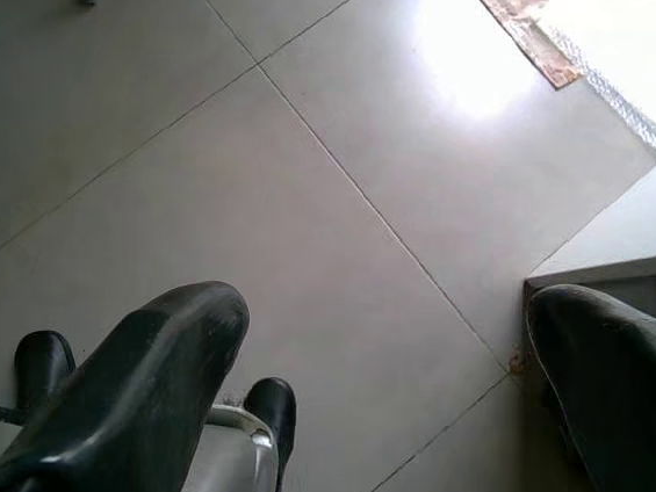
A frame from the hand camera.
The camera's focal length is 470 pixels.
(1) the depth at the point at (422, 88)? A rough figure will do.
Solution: ~72 cm
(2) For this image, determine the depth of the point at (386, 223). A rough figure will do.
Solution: ~70 cm
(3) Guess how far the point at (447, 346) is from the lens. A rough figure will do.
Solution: ~68 cm
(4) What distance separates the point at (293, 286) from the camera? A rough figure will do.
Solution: ~69 cm
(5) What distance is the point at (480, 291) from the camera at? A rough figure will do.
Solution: ~69 cm
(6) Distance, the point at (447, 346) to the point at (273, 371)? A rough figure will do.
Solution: ~25 cm
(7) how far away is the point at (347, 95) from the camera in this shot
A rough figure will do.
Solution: ~72 cm
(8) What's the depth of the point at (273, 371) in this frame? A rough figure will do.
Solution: ~67 cm
